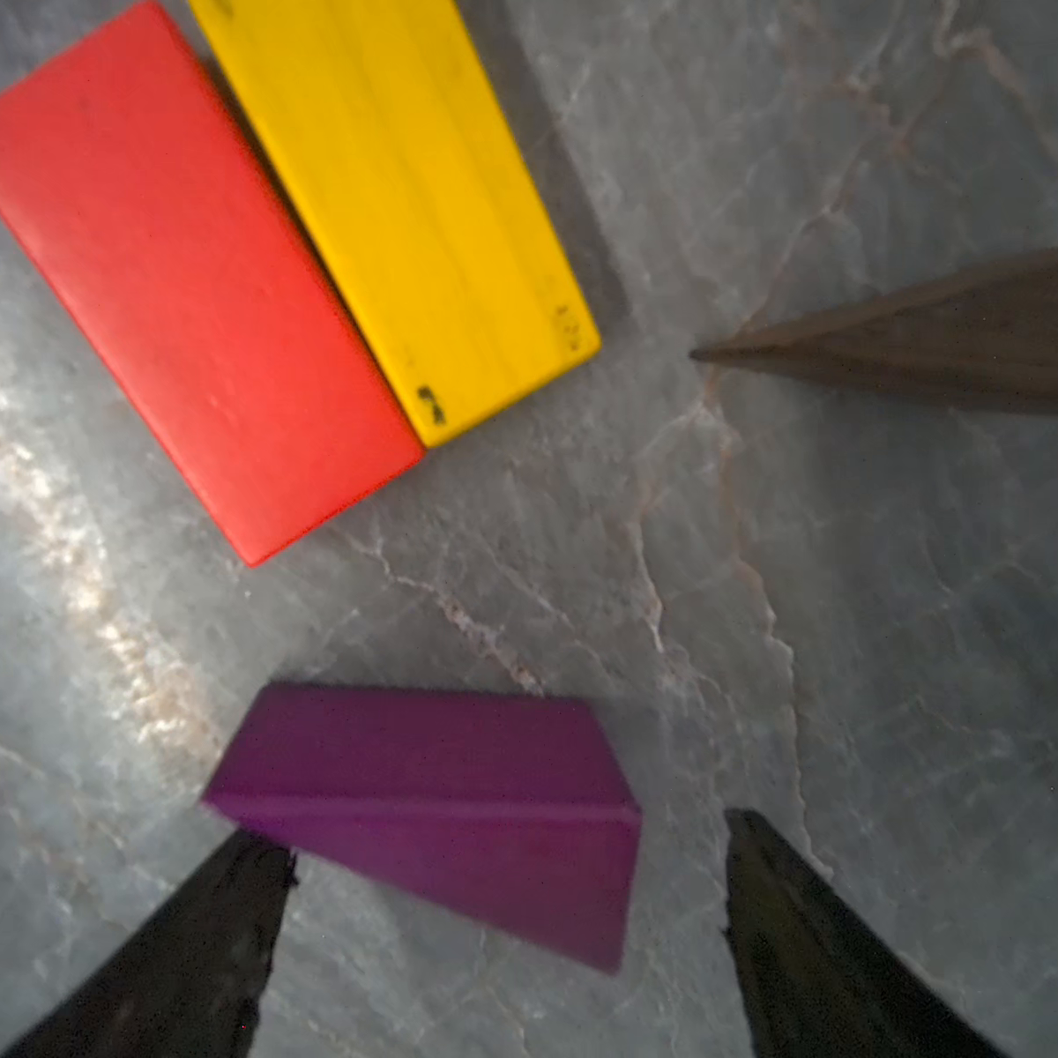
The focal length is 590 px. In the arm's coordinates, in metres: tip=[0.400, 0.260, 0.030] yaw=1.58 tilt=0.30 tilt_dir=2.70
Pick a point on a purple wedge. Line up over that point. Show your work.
Purple wedge: at (454, 807)
Going straight down, the gripper lands at: (485, 785)
Gap right in the image ≈ -0.007 m
Gap up in the image ≈ 0.015 m, after correcting for the viewing angle (in raw pixels, the point is below the landing spot)
Image right, in the arm's axes = (cos(yaw), sin(yaw)) = (cos(1.58), sin(1.58)) = (-0.009, 1.000)
Image up, in the arm's axes = (-sin(yaw), cos(yaw)) = (-1.000, -0.009)
Move = gap right × image right + gap up × image up = -0.007 × (-0.009, 1.000) + 0.015 × (-1.000, -0.009) = (-0.015, -0.007) m
Target = tip + move = (0.400, 0.260) + (-0.015, -0.007) = (0.385, 0.253) m
Length of the move = √((-0.015)² + (-0.007)²) = 0.017 m
Lined up to begin with (within 0.02 m)? 0.017 < 0.02, so yes
